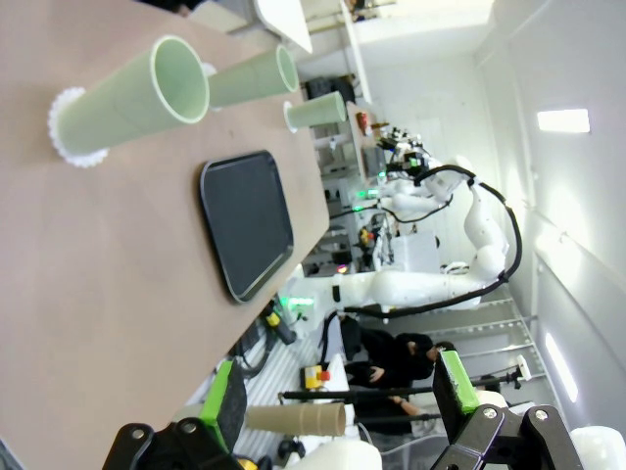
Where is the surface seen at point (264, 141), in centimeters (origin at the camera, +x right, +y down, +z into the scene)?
(-11.8, -22.6, 83.7)

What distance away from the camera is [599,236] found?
234.2 cm

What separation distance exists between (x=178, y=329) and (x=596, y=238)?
3.262 m

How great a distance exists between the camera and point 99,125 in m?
0.288

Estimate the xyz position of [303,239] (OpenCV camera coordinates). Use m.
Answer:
(-0.028, 0.012, 1.005)

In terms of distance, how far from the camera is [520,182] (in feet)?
13.268

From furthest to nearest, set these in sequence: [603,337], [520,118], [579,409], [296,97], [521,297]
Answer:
[521,297], [520,118], [579,409], [603,337], [296,97]

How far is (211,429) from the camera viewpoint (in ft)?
0.299

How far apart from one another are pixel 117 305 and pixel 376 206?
2304 mm

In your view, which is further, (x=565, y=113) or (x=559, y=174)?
(x=559, y=174)

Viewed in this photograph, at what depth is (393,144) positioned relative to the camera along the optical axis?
8.352 ft

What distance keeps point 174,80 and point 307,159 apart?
33.10 inches

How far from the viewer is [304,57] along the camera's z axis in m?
3.799

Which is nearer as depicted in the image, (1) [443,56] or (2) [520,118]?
(2) [520,118]

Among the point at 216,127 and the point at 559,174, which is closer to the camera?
the point at 216,127

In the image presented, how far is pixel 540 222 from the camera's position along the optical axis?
360.1cm

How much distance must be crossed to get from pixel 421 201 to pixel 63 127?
7.912 ft

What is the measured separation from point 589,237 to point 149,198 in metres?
3.384

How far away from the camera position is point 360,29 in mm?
3613

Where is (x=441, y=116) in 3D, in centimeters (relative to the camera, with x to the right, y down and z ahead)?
(191.7, -178.6, 491.7)

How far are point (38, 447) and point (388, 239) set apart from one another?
2.931 meters

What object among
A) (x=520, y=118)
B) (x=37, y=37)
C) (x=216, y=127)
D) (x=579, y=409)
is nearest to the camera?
(x=37, y=37)

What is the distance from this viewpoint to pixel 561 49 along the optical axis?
2263mm
